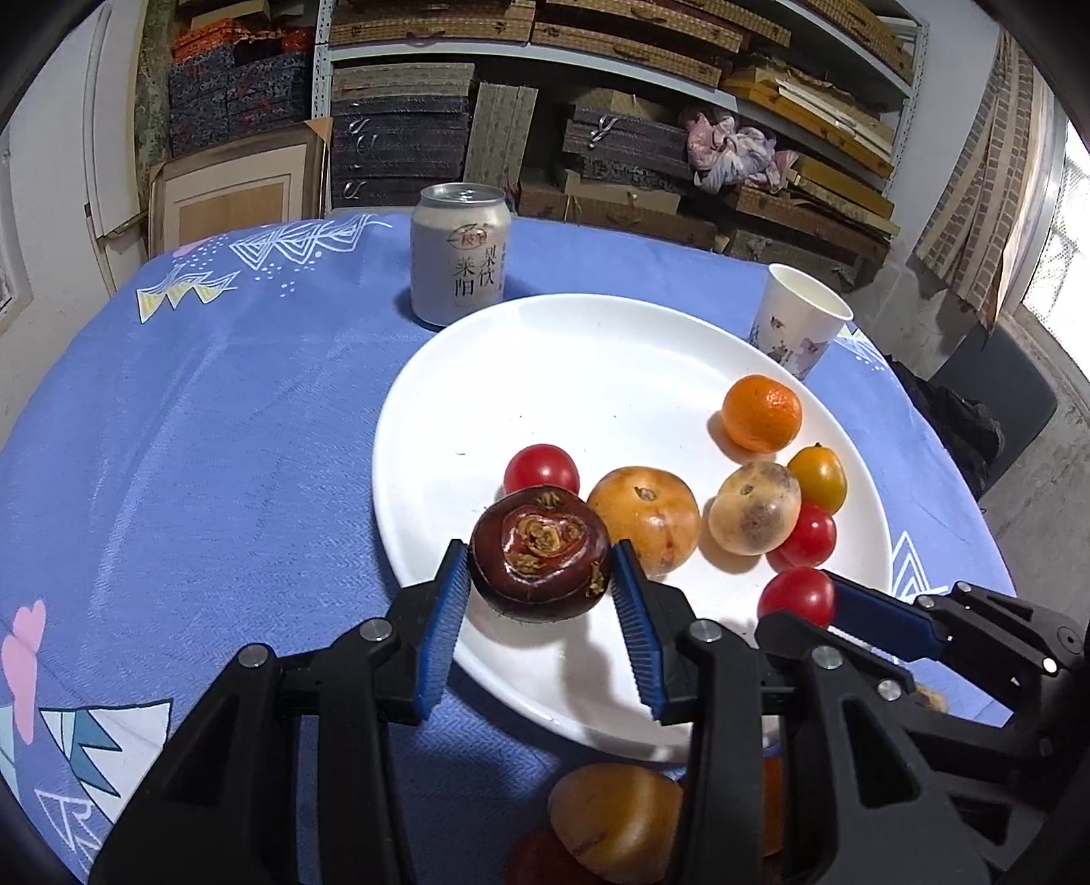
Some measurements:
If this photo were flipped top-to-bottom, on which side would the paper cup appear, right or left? right
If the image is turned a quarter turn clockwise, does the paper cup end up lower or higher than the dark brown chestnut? lower
